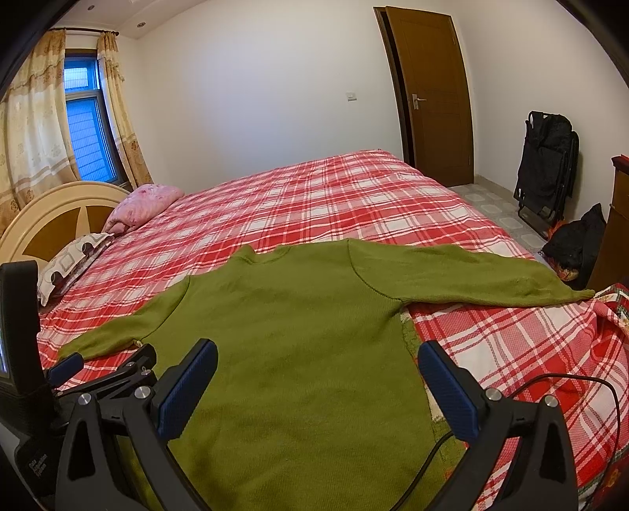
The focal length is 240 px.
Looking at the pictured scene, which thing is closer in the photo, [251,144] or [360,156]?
[360,156]

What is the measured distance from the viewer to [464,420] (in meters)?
0.061

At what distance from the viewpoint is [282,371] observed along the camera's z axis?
0.821 ft

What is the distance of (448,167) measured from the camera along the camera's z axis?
7.038 feet

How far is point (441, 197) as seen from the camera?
0.560 m

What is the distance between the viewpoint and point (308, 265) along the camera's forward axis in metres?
0.407

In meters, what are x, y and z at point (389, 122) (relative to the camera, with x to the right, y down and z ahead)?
(0.721, -1.471, 1.994)

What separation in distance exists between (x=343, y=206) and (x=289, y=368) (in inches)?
18.51

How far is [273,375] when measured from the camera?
24.7cm

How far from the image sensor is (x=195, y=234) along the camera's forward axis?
708 millimetres

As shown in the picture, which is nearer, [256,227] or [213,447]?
[213,447]

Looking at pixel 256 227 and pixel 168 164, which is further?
pixel 168 164

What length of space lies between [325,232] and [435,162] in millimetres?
2253

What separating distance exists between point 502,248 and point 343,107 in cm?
218.7

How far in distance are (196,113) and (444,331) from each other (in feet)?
8.487

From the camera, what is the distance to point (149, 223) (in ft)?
3.639

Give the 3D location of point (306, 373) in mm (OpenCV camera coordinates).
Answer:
(-12, 111, 243)

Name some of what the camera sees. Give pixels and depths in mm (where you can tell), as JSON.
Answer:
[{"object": "folded black chair", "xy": [547, 165]}, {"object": "black bag", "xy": [578, 244]}, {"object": "brown door", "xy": [433, 94], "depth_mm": 1698}]
